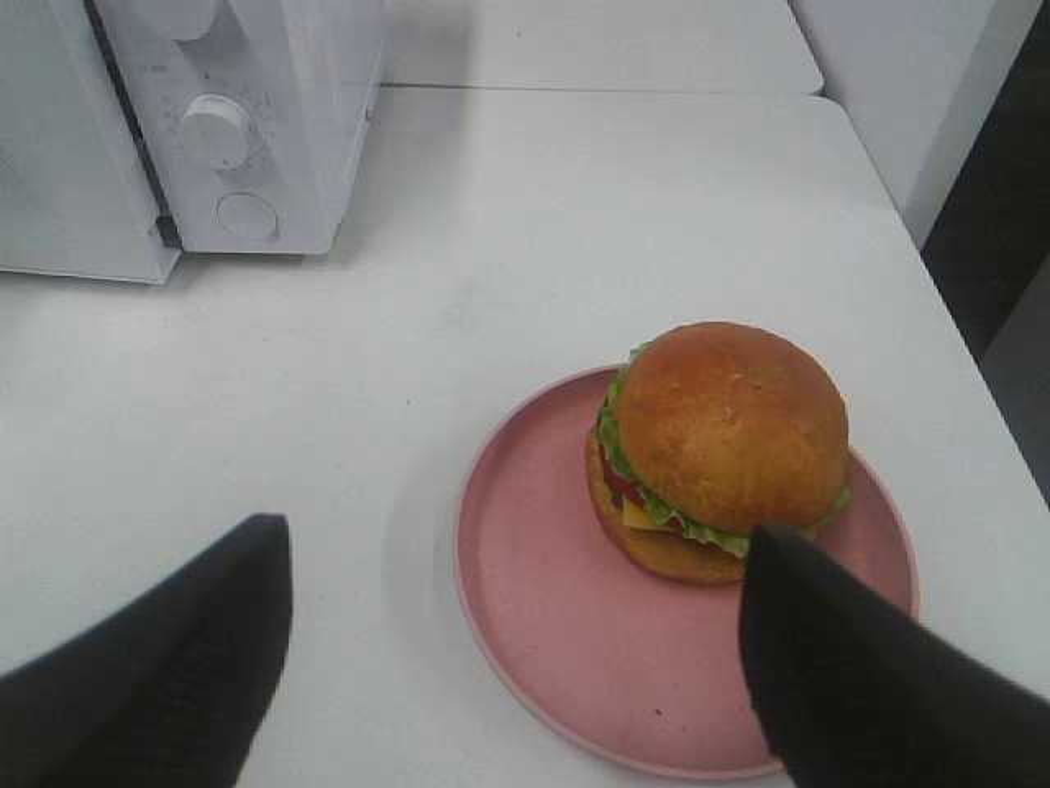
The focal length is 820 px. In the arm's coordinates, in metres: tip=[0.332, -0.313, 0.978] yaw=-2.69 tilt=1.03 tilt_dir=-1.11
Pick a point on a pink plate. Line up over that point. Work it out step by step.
Pink plate: pixel (542, 642)
Where the gripper would land: below the picture
Error right in the picture ≈ 0.009 m
Error up in the picture ≈ 0.070 m
Picture right, in the arm's axes = (cos(yaw), sin(yaw)) = (cos(-2.69), sin(-2.69)) = (-0.900, -0.436)
Picture up, in the arm's axes = (-sin(yaw), cos(yaw)) = (0.436, -0.900)
Move = error right · picture right + error up · picture up = 0.009 · (-0.900, -0.436) + 0.070 · (0.436, -0.900) = (0.022, -0.067) m
Goal = tip + move = (0.332, -0.313) + (0.022, -0.067) = (0.354, -0.380) m
Length of the move = √(0.022² + (-0.067)²) = 0.071 m
Already lined up (within 0.02 m)? 0.071 ≥ 0.02, so no
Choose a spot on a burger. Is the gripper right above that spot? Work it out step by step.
Burger: pixel (725, 448)
Where the gripper would land: below the picture
Error right in the picture ≈ 0.078 m
Error up in the picture ≈ 0.115 m
Picture right, in the arm's axes = (cos(yaw), sin(yaw)) = (cos(-2.69), sin(-2.69)) = (-0.900, -0.436)
Picture up, in the arm's axes = (-sin(yaw), cos(yaw)) = (0.436, -0.900)
Move = error right · picture right + error up · picture up = 0.078 · (-0.900, -0.436) + 0.115 · (0.436, -0.900) = (-0.020, -0.138) m
Goal = tip + move = (0.332, -0.313) + (-0.020, -0.138) = (0.312, -0.451) m
Length of the move = √((-0.020)² + (-0.138)²) = 0.139 m
Lined up (within 0.02 m)? 0.139 ≥ 0.02, so no
